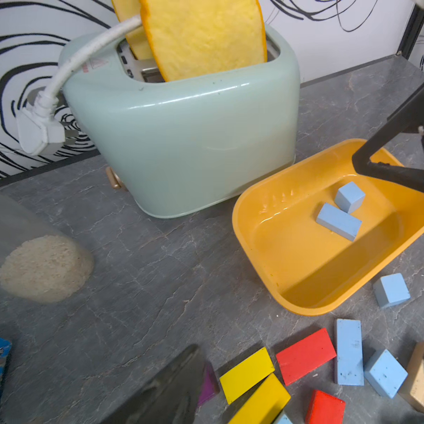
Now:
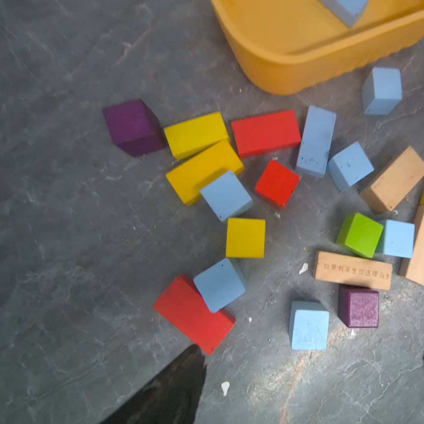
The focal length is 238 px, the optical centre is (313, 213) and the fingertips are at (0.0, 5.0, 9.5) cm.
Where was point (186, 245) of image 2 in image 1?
out of view
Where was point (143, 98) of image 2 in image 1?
[199, 346]
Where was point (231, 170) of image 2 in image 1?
[283, 409]
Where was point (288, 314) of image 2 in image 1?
out of view
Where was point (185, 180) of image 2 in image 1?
out of view
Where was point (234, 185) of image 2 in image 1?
out of view
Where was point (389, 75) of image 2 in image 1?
[394, 280]
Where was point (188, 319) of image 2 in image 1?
out of view
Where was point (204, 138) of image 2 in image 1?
[255, 377]
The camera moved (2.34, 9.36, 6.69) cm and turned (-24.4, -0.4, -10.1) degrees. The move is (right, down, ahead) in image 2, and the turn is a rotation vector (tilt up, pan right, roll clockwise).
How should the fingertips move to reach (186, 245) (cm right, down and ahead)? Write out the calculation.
Same point in image 1: out of view, so can't triangulate
Estimated depth ~ 21.2 cm
Right of the camera ~ -11.3 cm
Down from the camera ~ 2.7 cm
From the fingertips = (right, down, depth) - fingertips = (-11.3, 2.7, 21.2) - (0.0, 5.0, 9.5) = (-11.3, -2.3, 11.7) cm
If I closed now, would that point be between the fingertips? no
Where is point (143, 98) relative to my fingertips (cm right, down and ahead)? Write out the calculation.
Same point in image 1: (199, 346)
Lens distortion: small, but non-square pixels can throw off triangulation
Estimated depth ~ 21.8 cm
Right of the camera ~ -15.6 cm
Down from the camera ~ -9.9 cm
From the fingertips = (right, down, depth) - fingertips = (-15.6, -9.9, 21.8) - (0.0, 5.0, 9.5) = (-15.6, -14.9, 12.3) cm
If I closed now, would that point be between the fingertips? no
